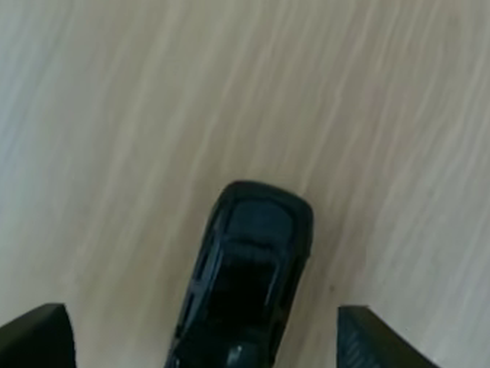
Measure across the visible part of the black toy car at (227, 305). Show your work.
Physical span ≈ 2.7 cm
Opposite edges: (186, 292), (286, 325)
Span in pixels = √((286 − 186)² + (325 − 292)²) = 105 px
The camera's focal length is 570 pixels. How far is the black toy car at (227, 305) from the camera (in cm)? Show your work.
Distance from the camera = focal length × physical span / span in pixels = 570 × 2.7 / 105 = 14.7 cm
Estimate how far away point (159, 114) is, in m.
0.166
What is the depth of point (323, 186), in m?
0.165
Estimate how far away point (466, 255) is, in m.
0.165
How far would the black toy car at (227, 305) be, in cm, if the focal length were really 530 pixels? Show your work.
Distance from the camera = focal length × physical span / span in pixels = 530 × 2.7 / 105 = 13.6 cm
